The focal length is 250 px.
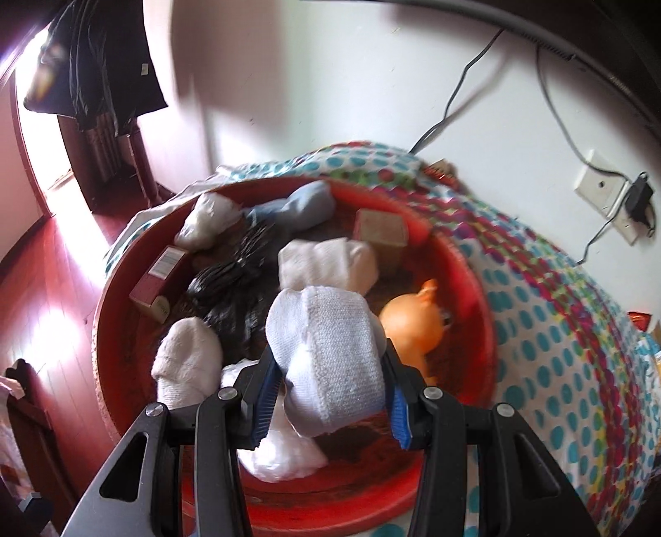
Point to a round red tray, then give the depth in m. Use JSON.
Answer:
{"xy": [483, 331], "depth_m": 0.170}

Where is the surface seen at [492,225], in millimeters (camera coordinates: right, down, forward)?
(257, -87, 334)

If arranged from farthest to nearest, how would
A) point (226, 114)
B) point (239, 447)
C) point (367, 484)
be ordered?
1. point (226, 114)
2. point (367, 484)
3. point (239, 447)

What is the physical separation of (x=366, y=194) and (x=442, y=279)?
0.126m

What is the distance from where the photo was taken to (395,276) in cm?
24.4

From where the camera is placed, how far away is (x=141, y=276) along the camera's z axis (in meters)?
0.195

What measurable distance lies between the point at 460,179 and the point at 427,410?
44.6cm

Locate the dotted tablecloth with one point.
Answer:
[558, 331]

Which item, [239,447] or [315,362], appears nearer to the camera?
[239,447]

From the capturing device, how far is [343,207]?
0.292m

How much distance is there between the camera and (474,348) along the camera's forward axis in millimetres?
172

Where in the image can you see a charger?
(639,197)

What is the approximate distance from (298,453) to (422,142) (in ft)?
1.583

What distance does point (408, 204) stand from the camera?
0.335m

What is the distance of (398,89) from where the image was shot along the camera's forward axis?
13.65 inches

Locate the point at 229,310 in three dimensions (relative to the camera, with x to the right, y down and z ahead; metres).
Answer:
(-0.076, 0.022, 0.182)

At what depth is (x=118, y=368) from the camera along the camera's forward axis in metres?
0.138

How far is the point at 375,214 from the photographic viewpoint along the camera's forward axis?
0.230 m

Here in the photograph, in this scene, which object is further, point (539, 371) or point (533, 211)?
point (533, 211)

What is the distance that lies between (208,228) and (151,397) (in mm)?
163

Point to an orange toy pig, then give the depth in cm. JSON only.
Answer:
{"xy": [413, 326], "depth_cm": 15.5}

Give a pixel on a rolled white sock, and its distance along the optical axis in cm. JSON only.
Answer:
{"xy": [331, 355], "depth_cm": 9.2}
